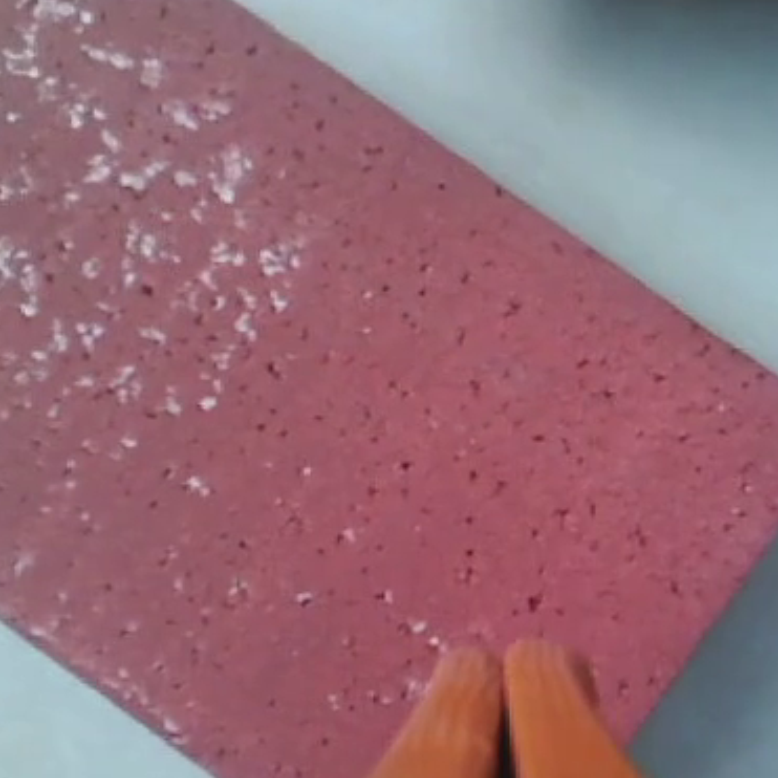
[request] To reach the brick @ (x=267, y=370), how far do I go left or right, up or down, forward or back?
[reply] 4 centimetres left, 2 centimetres up and 8 centimetres forward
